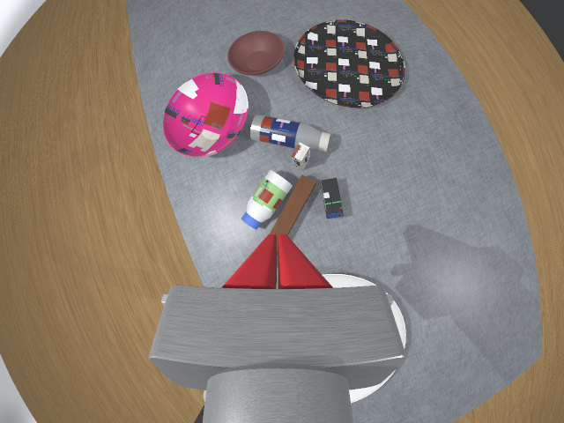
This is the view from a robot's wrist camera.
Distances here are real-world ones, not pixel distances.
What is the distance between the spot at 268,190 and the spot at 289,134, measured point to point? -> 9.1cm
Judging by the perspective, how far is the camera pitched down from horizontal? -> 83 deg
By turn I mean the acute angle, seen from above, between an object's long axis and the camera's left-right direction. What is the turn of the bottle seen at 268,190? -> 55 deg
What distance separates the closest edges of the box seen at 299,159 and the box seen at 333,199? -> 3.4cm
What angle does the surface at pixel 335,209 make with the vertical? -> 90 deg
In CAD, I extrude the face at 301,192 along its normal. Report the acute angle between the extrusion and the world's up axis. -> 0 deg
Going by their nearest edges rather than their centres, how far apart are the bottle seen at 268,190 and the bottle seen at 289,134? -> 4.3cm
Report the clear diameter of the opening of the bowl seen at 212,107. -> 14.8cm
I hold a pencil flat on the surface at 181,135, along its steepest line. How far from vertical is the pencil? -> 42 deg
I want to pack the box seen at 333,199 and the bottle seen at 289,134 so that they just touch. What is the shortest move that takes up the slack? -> 4.4cm
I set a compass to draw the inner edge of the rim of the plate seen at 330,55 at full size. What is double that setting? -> 20.1cm
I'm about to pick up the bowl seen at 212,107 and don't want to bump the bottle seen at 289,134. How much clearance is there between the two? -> 0.9cm
